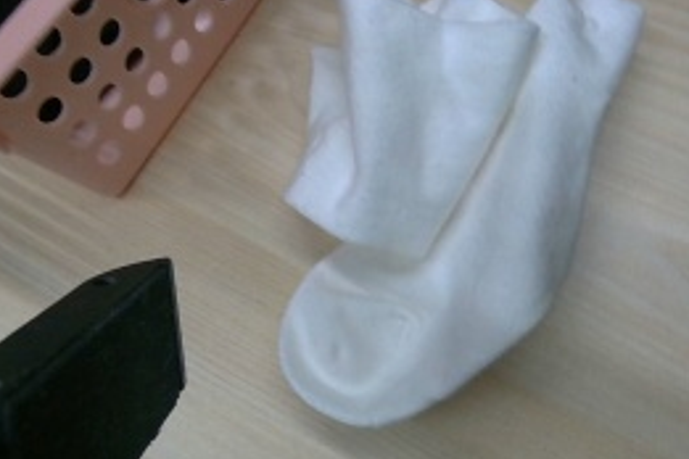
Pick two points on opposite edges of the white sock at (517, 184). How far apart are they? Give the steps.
True span ≈ 15.9 cm
Edges: (325, 414), (632, 48)
Apparent span = √((632 − 325)² + (414 − 48)²) = 478 px
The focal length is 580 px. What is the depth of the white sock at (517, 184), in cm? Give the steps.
Depth = focal length × true span / apparent span = 580 × 15.9 / 478 = 19.3 cm
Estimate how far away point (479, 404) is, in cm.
18.7
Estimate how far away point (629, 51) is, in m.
0.197
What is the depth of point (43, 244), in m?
0.218
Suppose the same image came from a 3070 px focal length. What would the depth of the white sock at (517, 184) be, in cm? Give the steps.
Depth = focal length × true span / apparent span = 3070 × 15.9 / 478 = 102.1 cm
